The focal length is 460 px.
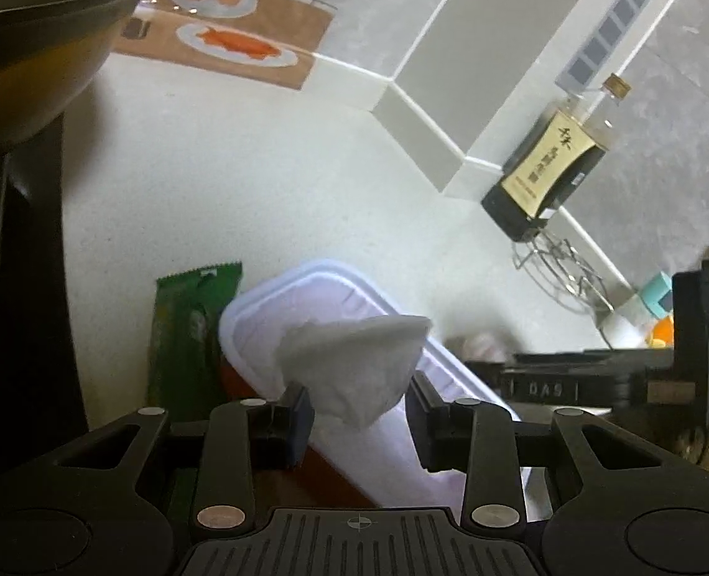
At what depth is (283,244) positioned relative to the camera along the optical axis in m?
0.350

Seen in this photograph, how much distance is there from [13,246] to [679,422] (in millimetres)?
387

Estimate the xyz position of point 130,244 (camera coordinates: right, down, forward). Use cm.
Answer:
(-14.0, -2.7, 27.1)

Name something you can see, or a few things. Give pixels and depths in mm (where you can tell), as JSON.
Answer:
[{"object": "crumpled white tissue", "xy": [356, 363]}, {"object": "wire trivet", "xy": [561, 257]}, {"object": "translucent white plastic container", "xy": [330, 294]}, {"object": "green snack wrapper", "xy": [187, 331], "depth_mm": 219}, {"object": "soy sauce bottle", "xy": [554, 164], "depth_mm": 552}]

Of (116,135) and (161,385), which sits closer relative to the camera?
(161,385)

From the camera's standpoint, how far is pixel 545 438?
0.090 metres

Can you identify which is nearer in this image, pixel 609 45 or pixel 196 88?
pixel 196 88

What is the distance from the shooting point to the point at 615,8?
463 millimetres

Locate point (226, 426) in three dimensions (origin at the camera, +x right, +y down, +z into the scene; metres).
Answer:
(-0.026, 0.028, 0.090)

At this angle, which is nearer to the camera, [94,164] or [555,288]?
[94,164]

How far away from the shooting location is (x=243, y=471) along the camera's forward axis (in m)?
0.075

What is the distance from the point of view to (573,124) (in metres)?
0.529

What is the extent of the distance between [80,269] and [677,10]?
31.15 inches

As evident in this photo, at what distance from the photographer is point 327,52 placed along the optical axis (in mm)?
580

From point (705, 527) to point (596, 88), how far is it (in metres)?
0.661

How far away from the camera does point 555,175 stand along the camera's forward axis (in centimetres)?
55.4

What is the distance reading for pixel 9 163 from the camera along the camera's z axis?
0.789 ft

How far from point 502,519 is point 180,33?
55.1 centimetres
